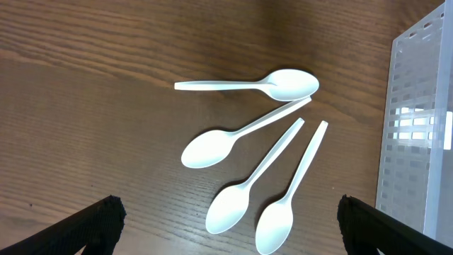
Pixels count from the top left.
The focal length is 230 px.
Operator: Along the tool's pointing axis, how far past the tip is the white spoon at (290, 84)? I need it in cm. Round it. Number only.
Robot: 19
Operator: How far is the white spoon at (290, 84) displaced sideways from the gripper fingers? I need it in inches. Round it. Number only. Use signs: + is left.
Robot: -3
